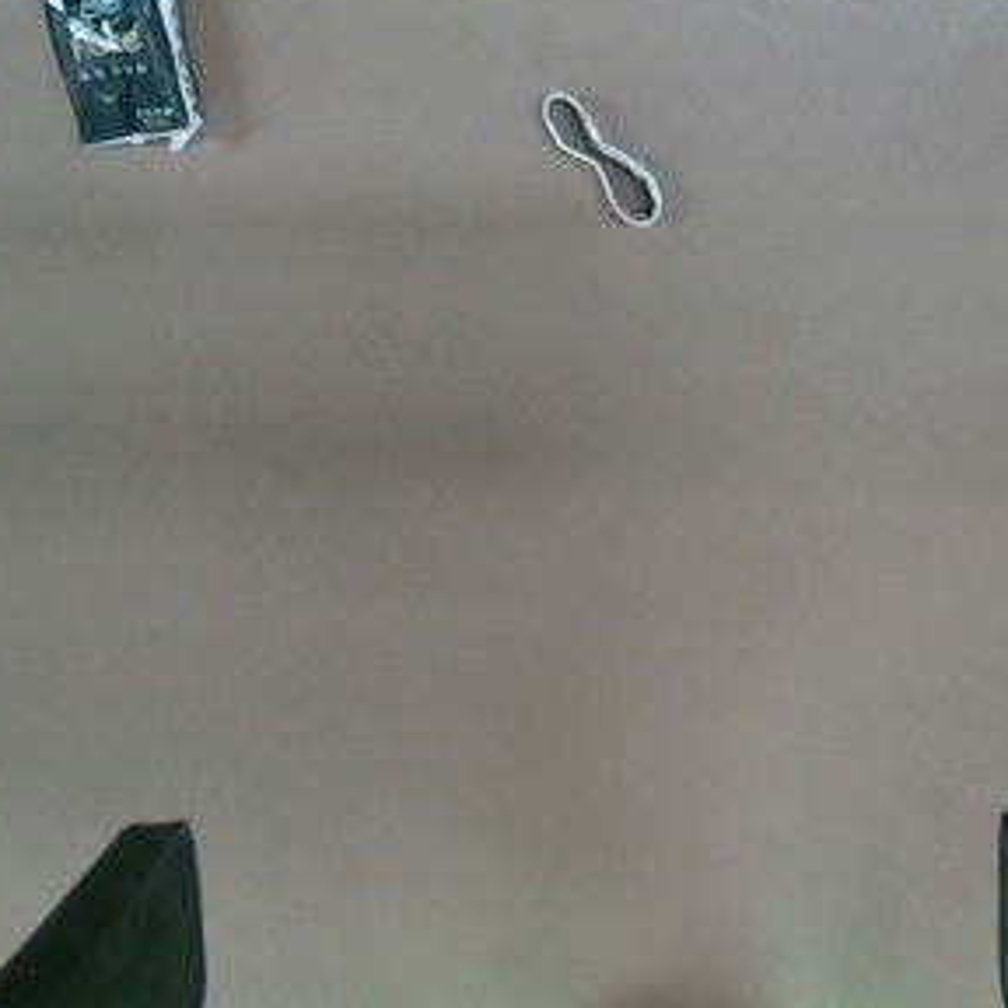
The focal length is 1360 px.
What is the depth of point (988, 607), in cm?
68.6
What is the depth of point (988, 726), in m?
0.70
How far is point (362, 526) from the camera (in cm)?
67.4
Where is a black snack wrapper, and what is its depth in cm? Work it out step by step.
Location: (127, 57)
Endpoints: (62, 73), (186, 49)
Apparent size = √((186 − 62)² + (73 − 49)²) = 126 px
True size ≈ 5.8 cm
Depth = focal length × true size / apparent size = 1360 × 5.8 / 126 = 62.6 cm
